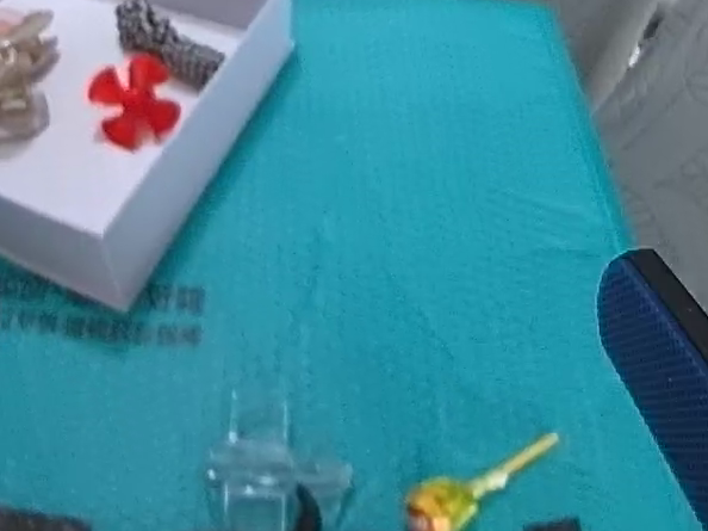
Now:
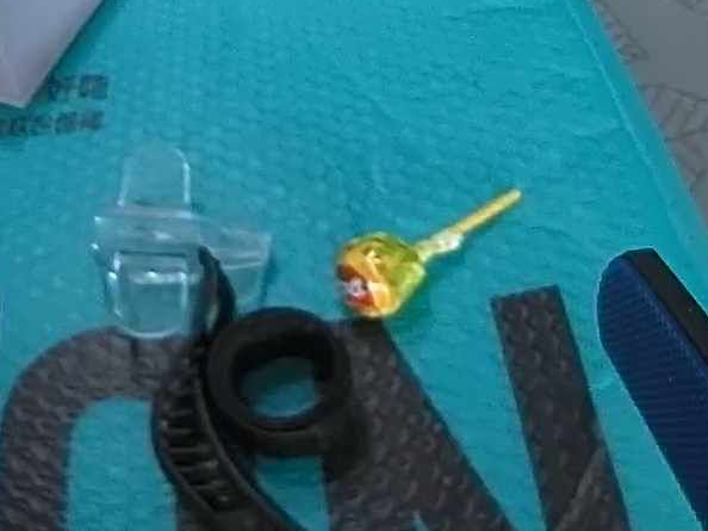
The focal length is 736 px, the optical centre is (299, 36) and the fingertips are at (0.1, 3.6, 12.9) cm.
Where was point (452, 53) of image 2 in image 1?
[512, 292]
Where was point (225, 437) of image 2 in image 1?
out of view
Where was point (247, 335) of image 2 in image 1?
out of view
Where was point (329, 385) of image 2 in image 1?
out of view
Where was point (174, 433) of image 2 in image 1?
out of view
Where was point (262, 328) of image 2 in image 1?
out of view
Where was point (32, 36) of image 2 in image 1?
[137, 247]
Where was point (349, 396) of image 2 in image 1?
out of view
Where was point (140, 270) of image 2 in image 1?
[238, 486]
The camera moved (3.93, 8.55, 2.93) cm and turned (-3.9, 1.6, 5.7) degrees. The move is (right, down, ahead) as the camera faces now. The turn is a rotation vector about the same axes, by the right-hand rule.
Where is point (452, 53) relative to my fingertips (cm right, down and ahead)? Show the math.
In image 1: (512, 292)
Lens distortion: too large to triangulate
Estimated depth ≈ 31.4 cm
Right of the camera = (x - centre x) * depth / focal length = (452 - 299) * 31.4 / 736 = 6.5 cm
Down from the camera = (y - centre y) * depth / focal length = (53 - 36) * 31.4 / 736 = 0.7 cm
Offset = (right, down, depth) - fingertips = (6.5, 0.7, 31.4) - (0.1, 3.6, 12.9) = (6.4, -2.9, 18.5) cm
Is that point where the fingertips would close? no
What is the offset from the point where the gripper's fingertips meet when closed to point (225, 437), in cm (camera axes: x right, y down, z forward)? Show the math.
In image 1: out of view, so can't triangulate
Estimated depth ≈ 18.0 cm
Right of the camera ≈ -2.0 cm
Down from the camera ≈ 11.0 cm
Offset = (right, down, depth) - fingertips = (-2.0, 11.0, 18.0) - (0.1, 3.6, 12.9) = (-2.1, 7.4, 5.1) cm
Is that point where the fingertips would close? no
